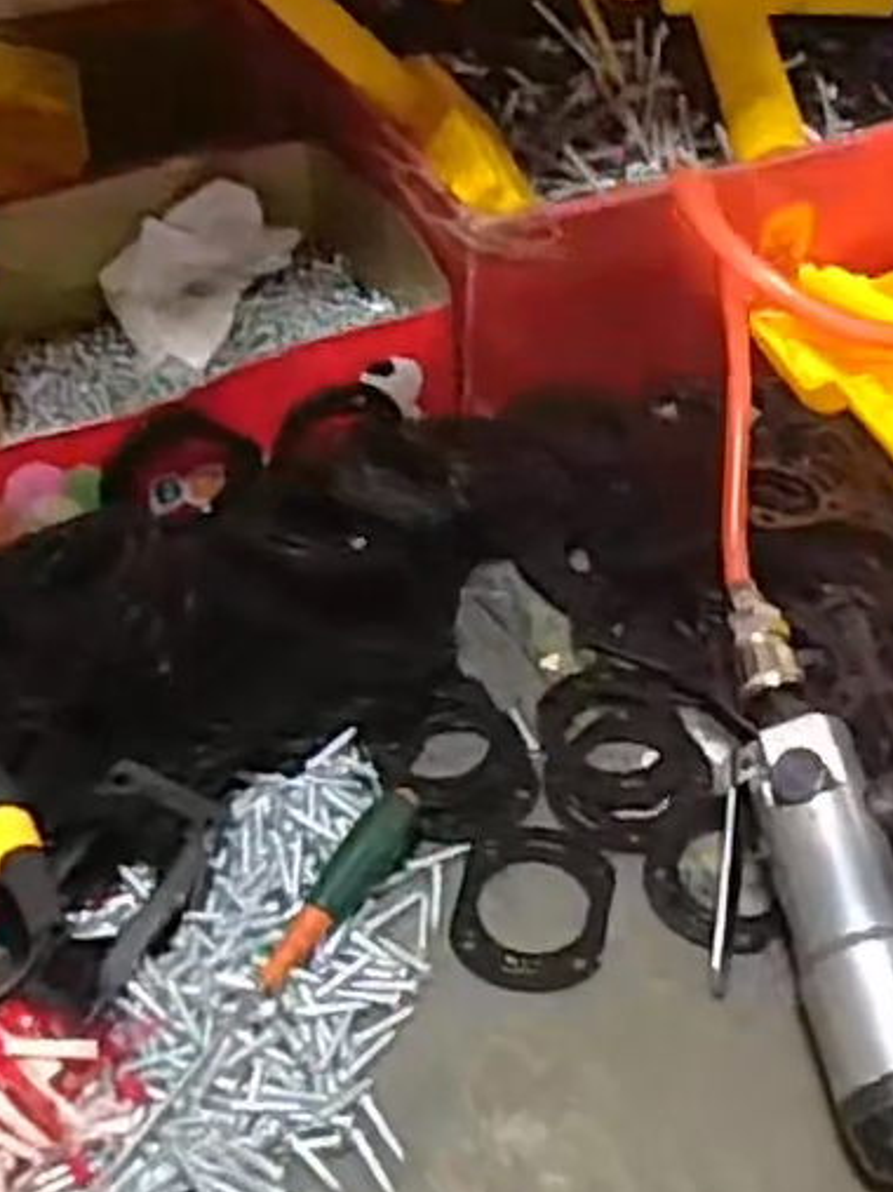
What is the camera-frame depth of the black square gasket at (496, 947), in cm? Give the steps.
Edge pixels: (531, 824), (531, 996)
Actual size across the line of sight ≈ 5.6 cm
Size in pixels = 996 - 824 = 172 px
Focal length ≈ 1440 px
Distance = focal length × actual size / size in pixels = 1440 × 5.6 / 172 = 46.9 cm
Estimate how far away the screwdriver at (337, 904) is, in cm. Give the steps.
Edge pixels: (415, 799), (259, 990)
Actual size across the line of sight ≈ 7.6 cm
Size in pixels = √((415 - 259)² + (990 - 799)²) = 247 px
Distance = focal length × actual size / size in pixels = 1440 × 7.6 / 247 = 44.3 cm
